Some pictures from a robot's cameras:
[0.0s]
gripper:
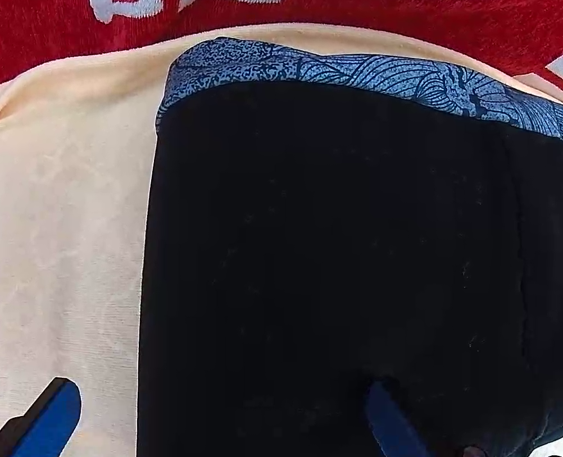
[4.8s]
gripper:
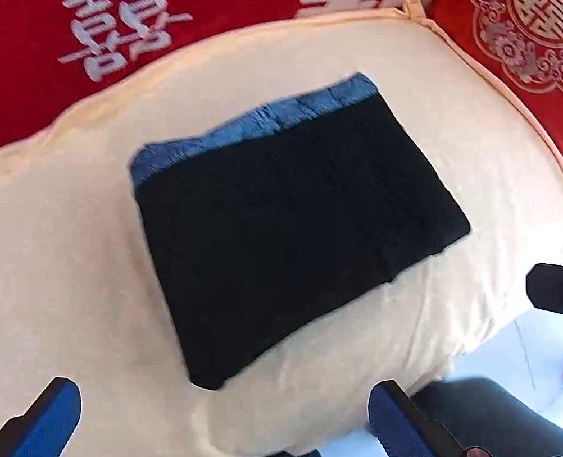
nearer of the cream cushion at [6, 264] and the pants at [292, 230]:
The pants
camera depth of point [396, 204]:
28.9 centimeters
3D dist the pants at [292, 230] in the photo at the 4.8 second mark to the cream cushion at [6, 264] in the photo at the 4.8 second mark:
34.1 centimeters
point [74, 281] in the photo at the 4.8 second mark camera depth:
32.4 centimeters
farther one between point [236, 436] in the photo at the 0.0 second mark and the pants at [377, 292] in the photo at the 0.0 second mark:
The pants at [377, 292] in the photo at the 0.0 second mark
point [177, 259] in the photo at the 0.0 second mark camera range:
10.6 centimeters
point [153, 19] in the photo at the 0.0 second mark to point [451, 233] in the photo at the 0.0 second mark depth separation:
4.7 centimeters
